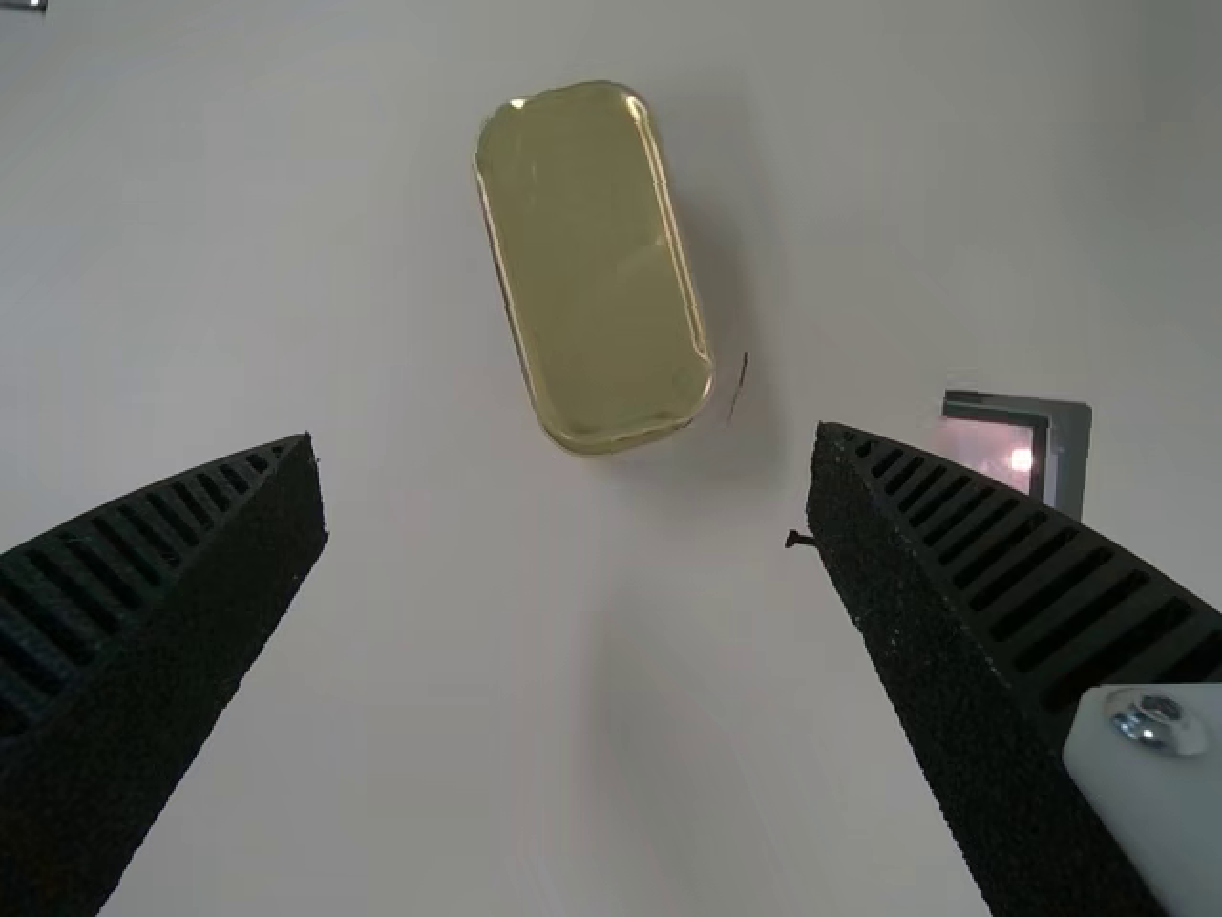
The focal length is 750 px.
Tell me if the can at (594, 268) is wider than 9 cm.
no
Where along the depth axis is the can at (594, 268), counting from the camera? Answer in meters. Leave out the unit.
0.202
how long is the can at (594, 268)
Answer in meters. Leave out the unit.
0.099
